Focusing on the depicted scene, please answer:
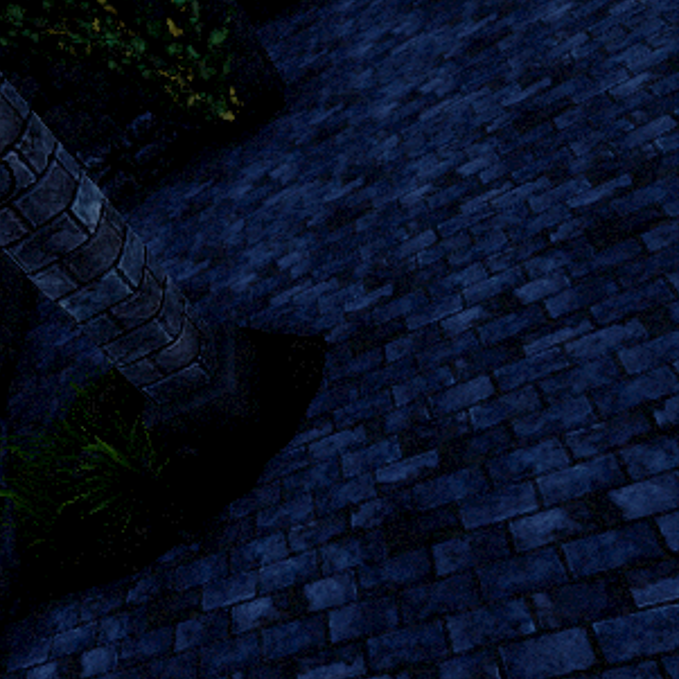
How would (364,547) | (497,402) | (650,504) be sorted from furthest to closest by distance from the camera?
(497,402), (364,547), (650,504)

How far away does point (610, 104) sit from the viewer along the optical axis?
5.36 m

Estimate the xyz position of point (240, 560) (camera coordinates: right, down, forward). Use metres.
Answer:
(-0.57, 1.26, 3.99)

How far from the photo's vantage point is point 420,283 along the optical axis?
4969mm

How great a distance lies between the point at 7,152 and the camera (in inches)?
130

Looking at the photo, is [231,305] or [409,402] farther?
[231,305]

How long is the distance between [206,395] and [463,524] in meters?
1.68

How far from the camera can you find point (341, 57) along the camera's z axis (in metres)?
8.15

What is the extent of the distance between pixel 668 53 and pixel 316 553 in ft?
13.4

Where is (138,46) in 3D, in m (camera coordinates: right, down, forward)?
(-2.05, -2.92, 7.26)

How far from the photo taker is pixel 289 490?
4200mm

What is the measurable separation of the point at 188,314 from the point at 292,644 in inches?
79.5

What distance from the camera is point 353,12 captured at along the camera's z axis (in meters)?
8.87

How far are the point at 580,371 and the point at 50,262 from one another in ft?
9.18

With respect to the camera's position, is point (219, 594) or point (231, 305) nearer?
point (219, 594)

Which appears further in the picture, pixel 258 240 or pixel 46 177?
pixel 258 240

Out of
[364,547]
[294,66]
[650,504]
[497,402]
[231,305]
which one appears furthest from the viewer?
[294,66]

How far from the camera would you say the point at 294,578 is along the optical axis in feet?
12.3

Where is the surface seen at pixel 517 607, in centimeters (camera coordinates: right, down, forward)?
(74, 116, 319)

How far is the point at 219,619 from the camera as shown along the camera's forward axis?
3767 millimetres

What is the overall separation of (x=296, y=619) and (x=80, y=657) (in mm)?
1465

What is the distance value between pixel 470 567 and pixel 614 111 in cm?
335

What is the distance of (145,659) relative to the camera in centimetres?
378
